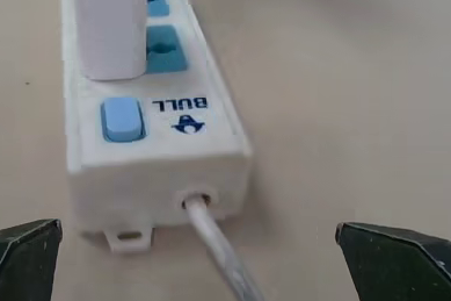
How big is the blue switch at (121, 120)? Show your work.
Physical span ≈ 1.3 cm
Endpoints: (102, 120), (143, 120)
Span in pixels = 143 − 102 = 41 px
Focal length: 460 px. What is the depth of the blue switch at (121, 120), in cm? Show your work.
Depth = focal length × physical span / span in pixels = 460 × 1.3 / 41 = 14.6 cm
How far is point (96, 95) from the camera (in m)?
0.157
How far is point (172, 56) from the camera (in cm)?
17.5
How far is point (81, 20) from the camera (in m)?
0.147
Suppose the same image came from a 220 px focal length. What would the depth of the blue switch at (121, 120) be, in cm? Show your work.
Depth = focal length × physical span / span in pixels = 220 × 1.3 / 41 = 7.0 cm
